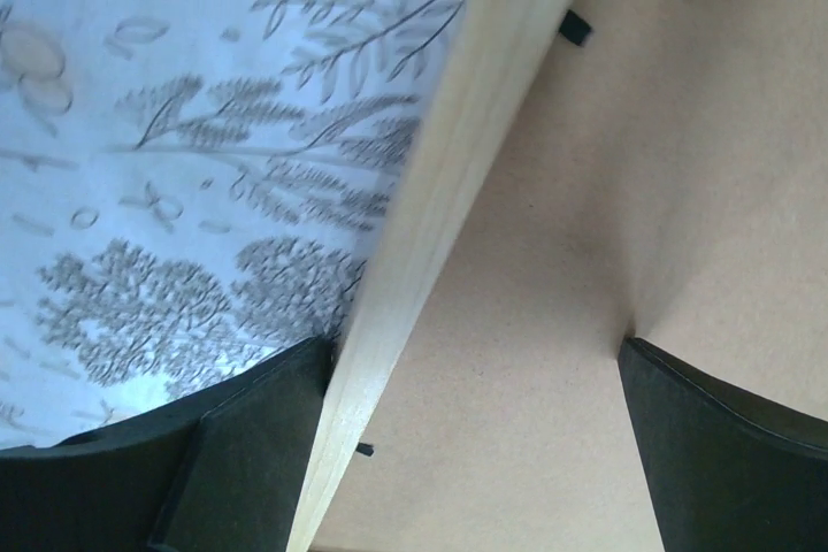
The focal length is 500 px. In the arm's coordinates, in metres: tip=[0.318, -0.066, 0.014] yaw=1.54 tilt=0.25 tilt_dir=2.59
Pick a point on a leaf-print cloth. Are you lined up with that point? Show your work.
Leaf-print cloth: at (207, 121)
Where the gripper would land: (476, 329)
Gap right in the picture: about -0.058 m
Gap up in the picture: about 0.068 m
Picture right, in the arm's axes = (cos(yaw), sin(yaw)) = (cos(1.54), sin(1.54)) = (0.031, 1.000)
Picture up, in the arm's axes = (-sin(yaw), cos(yaw)) = (-1.000, 0.031)
Move = gap right * picture right + gap up * picture up = -0.058 * (0.031, 1.000) + 0.068 * (-1.000, 0.031) = (-0.070, -0.056) m
Target = tip + move = (0.318, -0.066) + (-0.070, -0.056) = (0.248, -0.122) m
Length of the move = sqrt((-0.070)^2 + (-0.056)^2) = 0.090 m
Lined up (within 0.02 m)? 0.090 >= 0.02, so no
